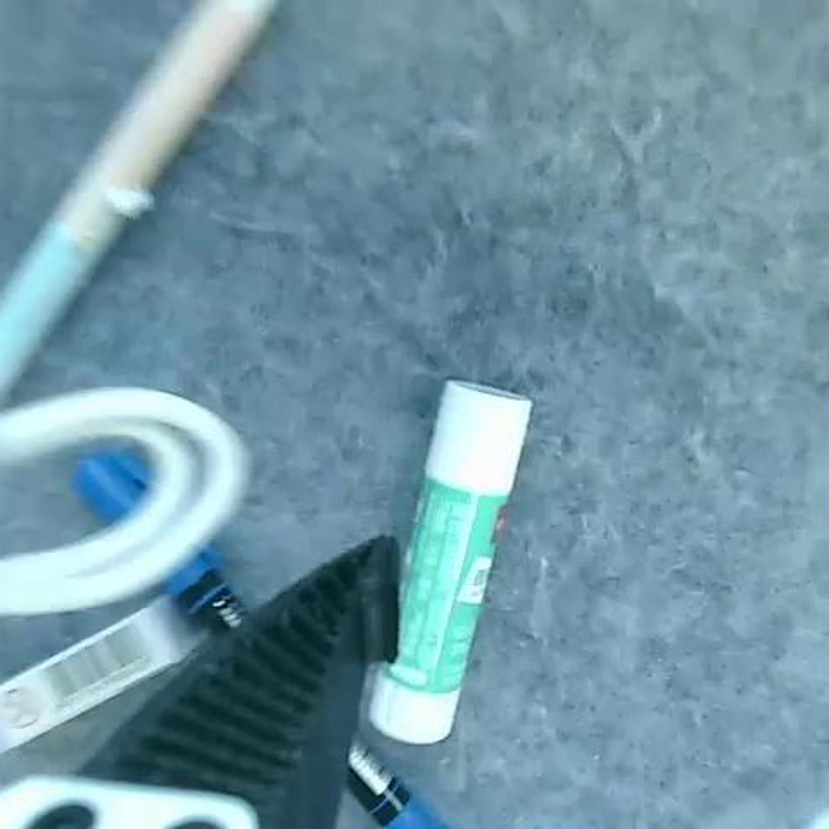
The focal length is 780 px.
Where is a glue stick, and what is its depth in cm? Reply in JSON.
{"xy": [455, 560], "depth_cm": 17.2}
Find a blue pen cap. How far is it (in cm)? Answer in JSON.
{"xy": [118, 486], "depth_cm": 19.6}
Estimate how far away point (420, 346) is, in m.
0.19
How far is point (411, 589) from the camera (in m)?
0.17
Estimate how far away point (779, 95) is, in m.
0.17
